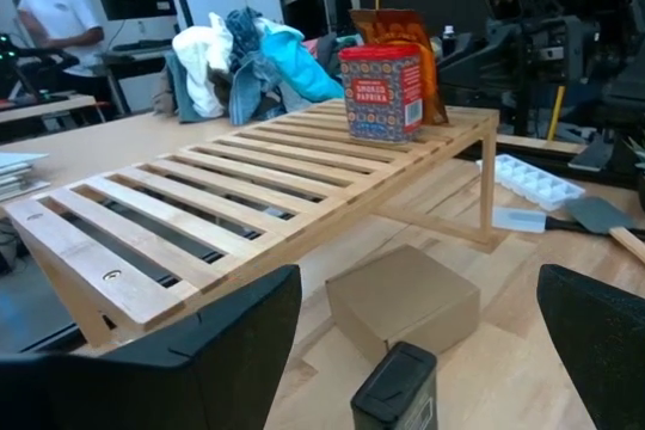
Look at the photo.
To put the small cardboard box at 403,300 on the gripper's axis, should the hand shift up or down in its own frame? Down.
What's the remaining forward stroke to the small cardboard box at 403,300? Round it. ~0.21 meters.
